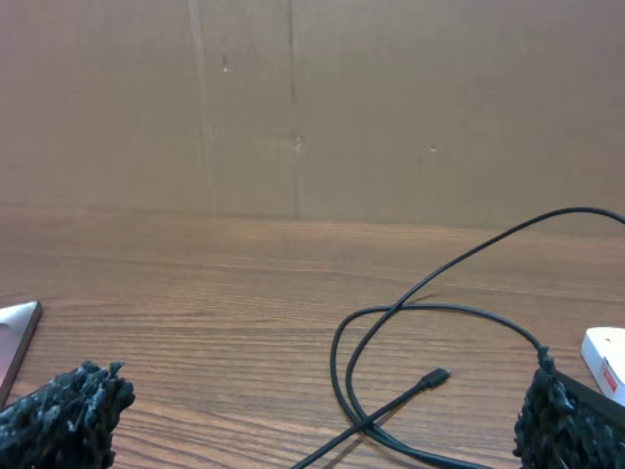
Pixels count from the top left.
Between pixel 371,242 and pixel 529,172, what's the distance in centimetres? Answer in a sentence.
The straight-line distance between pixel 371,242 and pixel 529,172 is 23 centimeters.

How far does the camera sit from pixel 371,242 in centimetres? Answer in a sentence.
The distance from the camera to pixel 371,242 is 58 centimeters.

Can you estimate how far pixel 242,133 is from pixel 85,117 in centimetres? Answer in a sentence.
The distance of pixel 85,117 from pixel 242,133 is about 27 centimeters.

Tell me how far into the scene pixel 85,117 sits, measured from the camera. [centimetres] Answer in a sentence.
Pixel 85,117 appears at a camera distance of 68 centimeters.

